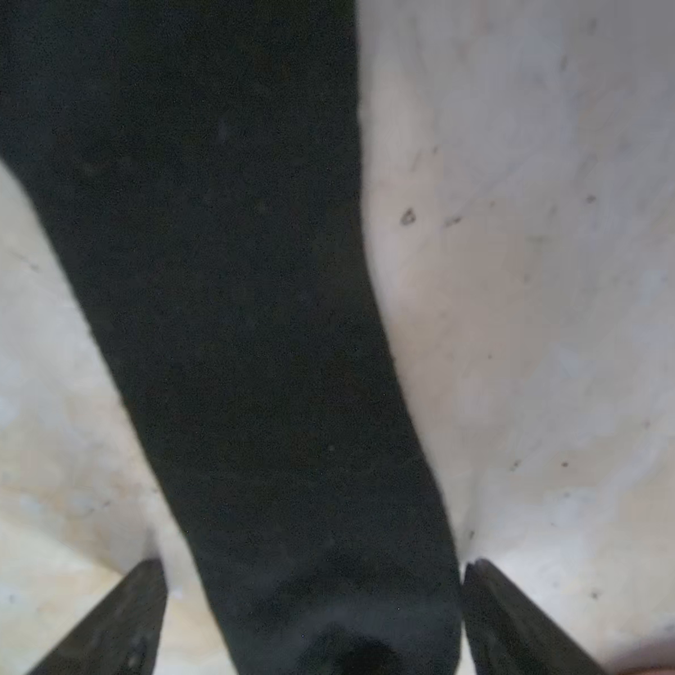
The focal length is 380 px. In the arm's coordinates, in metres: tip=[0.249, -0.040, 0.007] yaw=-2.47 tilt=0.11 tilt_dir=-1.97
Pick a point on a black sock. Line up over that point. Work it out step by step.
Black sock: pixel (248, 351)
Going straight down, the gripper lands at: (304, 571)
Error right in the image ≈ -0.010 m
Error up in the image ≈ 0.058 m
Image right, in the arm's axes = (cos(yaw), sin(yaw)) = (cos(-2.47), sin(-2.47)) = (-0.783, -0.622)
Image up, in the arm's axes = (-sin(yaw), cos(yaw)) = (0.622, -0.783)
Move = error right · image right + error up · image up = -0.010 · (-0.783, -0.622) + 0.058 · (0.622, -0.783) = (0.044, -0.039) m
Goal = tip + move = (0.249, -0.040) + (0.044, -0.039) = (0.293, -0.079) m
Length of the move = √(0.044² + (-0.039)²) = 0.059 m
Lined up already (within 0.02 m)? 0.059 ≥ 0.02, so no
